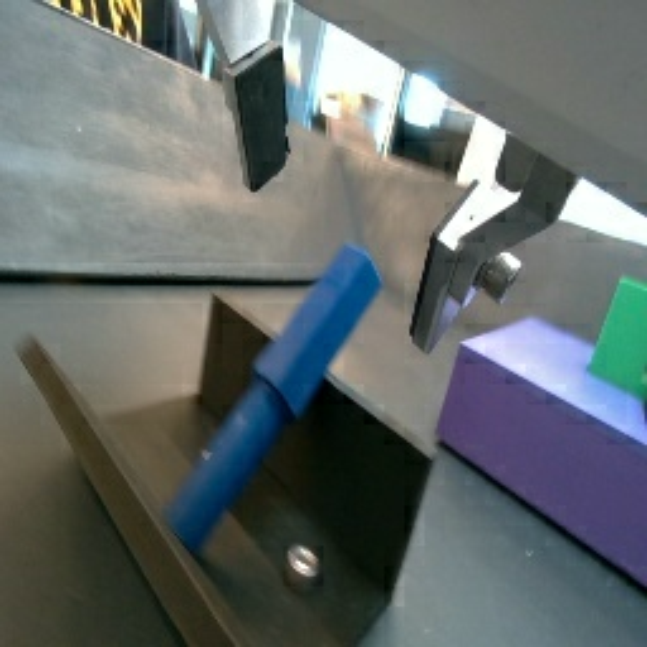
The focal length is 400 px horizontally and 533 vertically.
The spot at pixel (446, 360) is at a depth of 16 inches.
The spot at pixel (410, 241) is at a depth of 23 inches.
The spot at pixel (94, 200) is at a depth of 12 inches.
